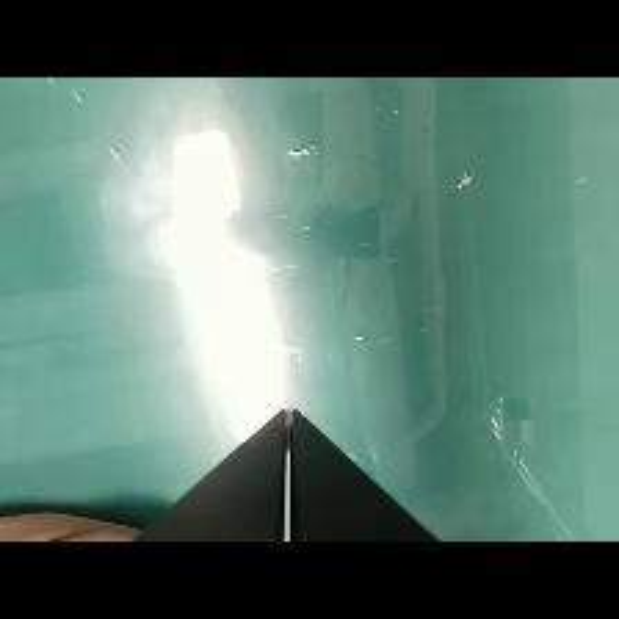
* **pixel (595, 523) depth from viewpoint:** 36.9 centimeters.
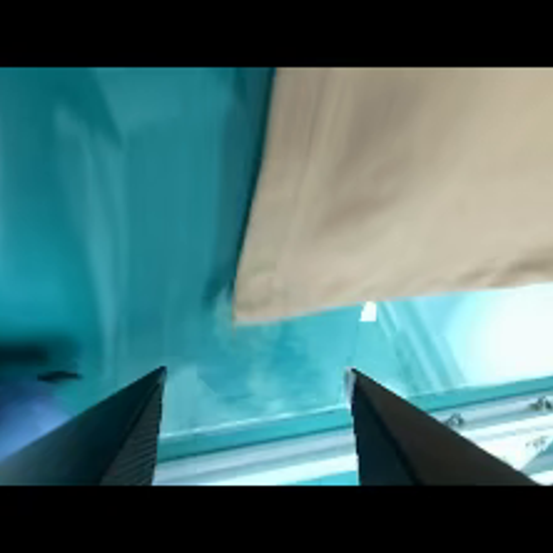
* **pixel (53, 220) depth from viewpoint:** 19.1 centimeters.
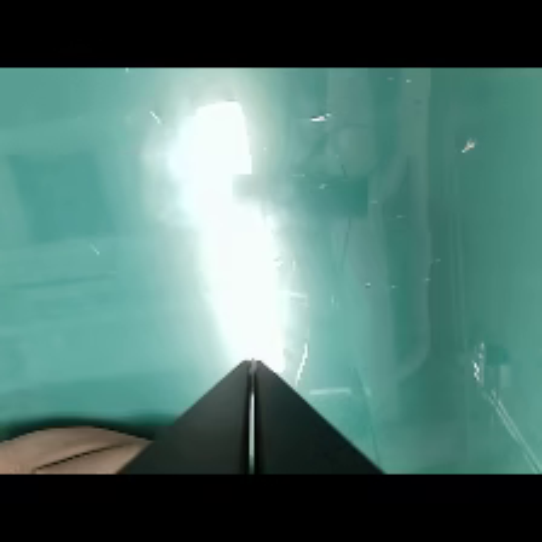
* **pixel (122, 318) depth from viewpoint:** 36.4 centimeters.
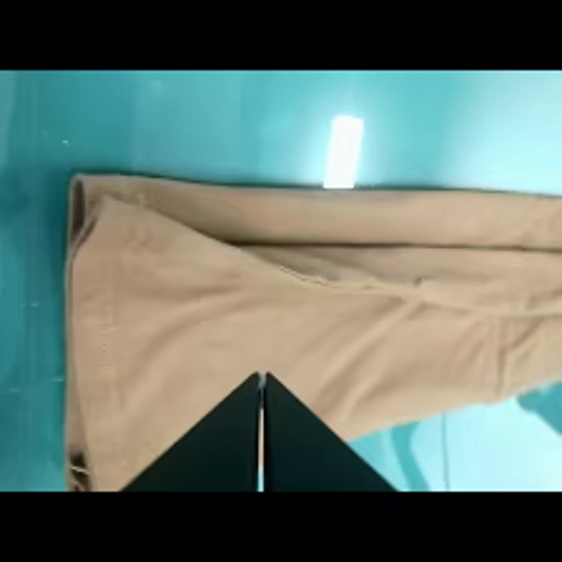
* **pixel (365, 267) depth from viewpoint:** 33.7 centimeters.
